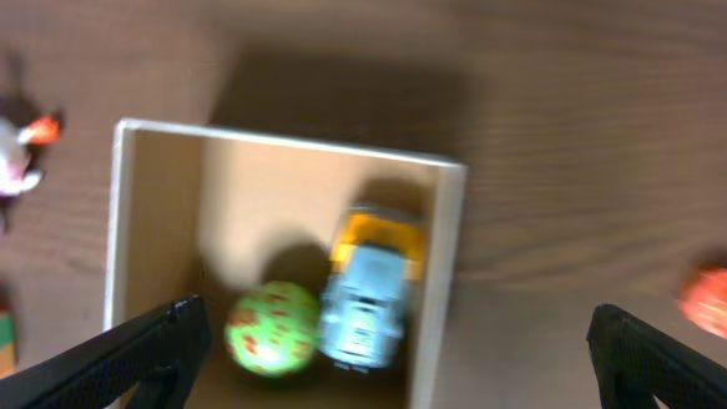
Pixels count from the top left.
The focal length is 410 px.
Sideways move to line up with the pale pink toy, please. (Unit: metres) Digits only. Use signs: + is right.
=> -0.283
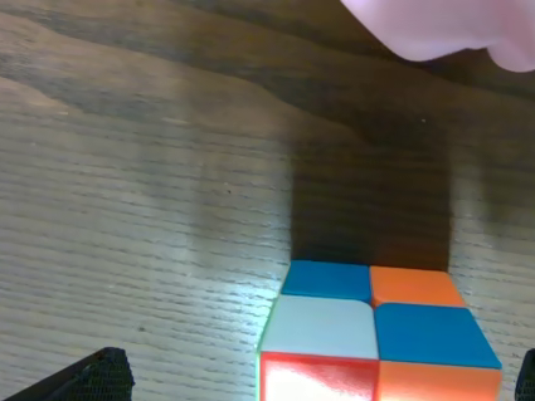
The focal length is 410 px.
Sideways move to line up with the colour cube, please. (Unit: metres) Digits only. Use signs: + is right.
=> 0.014
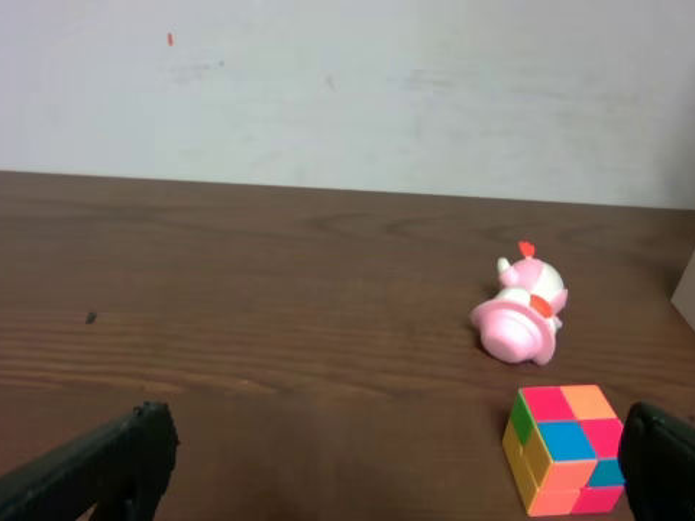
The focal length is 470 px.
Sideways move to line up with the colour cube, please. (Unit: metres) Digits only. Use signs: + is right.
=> 0.091
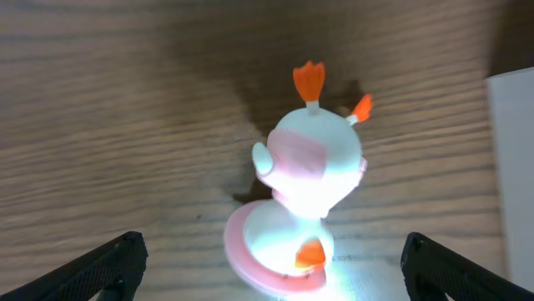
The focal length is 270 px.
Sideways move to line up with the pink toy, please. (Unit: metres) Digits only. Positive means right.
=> 0.021
